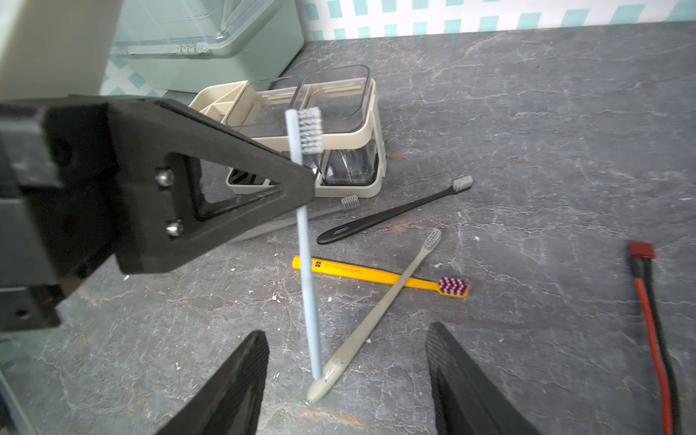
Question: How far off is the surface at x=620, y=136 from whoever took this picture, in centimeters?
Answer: Somewhere near 26.4 cm.

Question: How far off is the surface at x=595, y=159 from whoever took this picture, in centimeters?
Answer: Somewhere near 25.7 cm.

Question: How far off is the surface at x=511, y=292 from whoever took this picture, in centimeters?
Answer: Somewhere near 21.6 cm.

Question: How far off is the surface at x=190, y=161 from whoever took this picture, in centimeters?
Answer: Somewhere near 11.1 cm.

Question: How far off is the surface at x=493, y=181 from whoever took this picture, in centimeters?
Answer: Somewhere near 27.4 cm.

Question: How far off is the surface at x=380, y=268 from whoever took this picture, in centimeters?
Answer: Somewhere near 25.7 cm.

